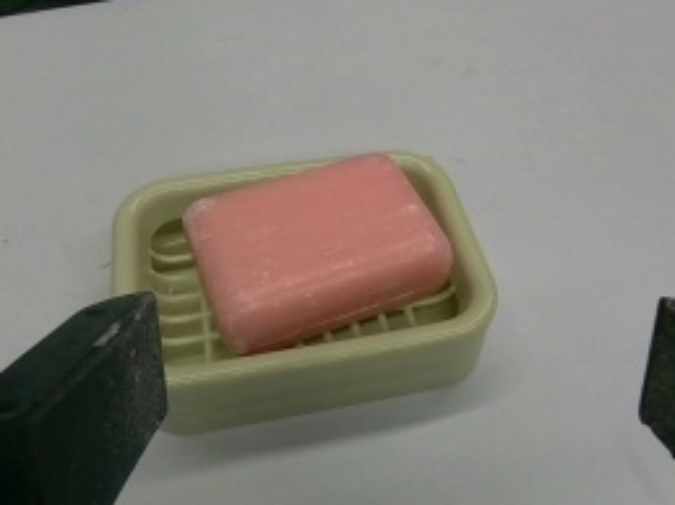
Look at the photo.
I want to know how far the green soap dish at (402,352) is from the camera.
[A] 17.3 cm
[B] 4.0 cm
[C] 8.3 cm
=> A
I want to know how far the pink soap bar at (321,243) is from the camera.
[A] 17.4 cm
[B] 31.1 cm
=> A
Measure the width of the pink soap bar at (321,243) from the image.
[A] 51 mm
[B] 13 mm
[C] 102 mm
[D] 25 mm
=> A
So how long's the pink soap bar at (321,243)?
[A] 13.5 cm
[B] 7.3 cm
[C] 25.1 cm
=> B
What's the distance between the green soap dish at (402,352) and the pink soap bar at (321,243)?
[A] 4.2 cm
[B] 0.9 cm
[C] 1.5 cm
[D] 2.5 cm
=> A
